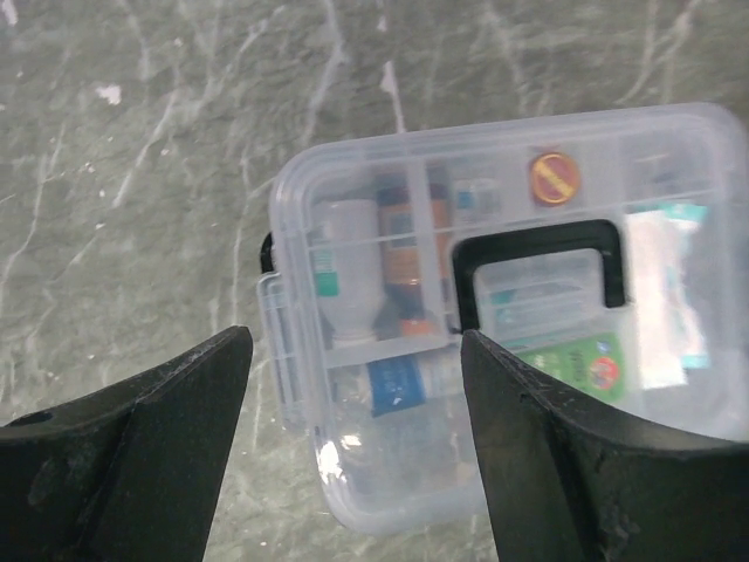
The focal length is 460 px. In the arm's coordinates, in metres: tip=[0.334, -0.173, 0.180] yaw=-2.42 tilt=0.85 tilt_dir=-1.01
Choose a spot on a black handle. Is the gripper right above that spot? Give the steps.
Black handle: at (586, 234)
Where the gripper would land: (361, 326)
Offset right in the image: about 0.097 m
Offset up in the image: about 0.038 m
Image right, in the arm's axes = (cos(yaw), sin(yaw)) = (cos(-2.42), sin(-2.42)) = (-0.751, -0.661)
Image up, in the arm's axes = (-sin(yaw), cos(yaw)) = (0.661, -0.751)
Move = offset right * image right + offset up * image up = 0.097 * (-0.751, -0.661) + 0.038 * (0.661, -0.751) = (-0.048, -0.093) m
Goal = tip + move = (0.334, -0.173) + (-0.048, -0.093) = (0.286, -0.266) m
Length of the move = sqrt((-0.048)^2 + (-0.093)^2) = 0.105 m
Lined up (within 0.02 m)? 0.105 >= 0.02, so no
